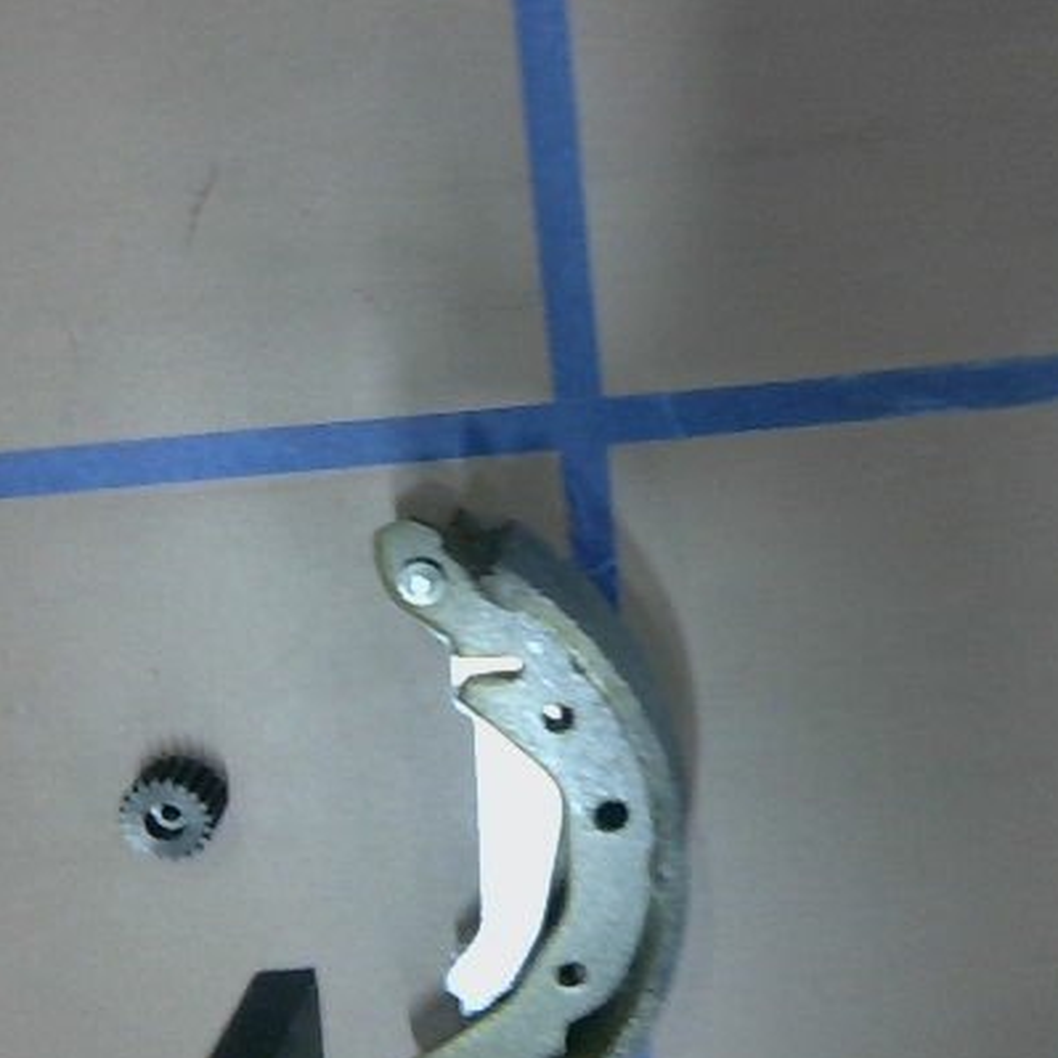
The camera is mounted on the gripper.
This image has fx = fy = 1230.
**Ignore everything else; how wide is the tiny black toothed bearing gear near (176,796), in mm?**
20 mm.

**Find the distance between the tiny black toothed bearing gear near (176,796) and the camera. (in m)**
0.272 m.

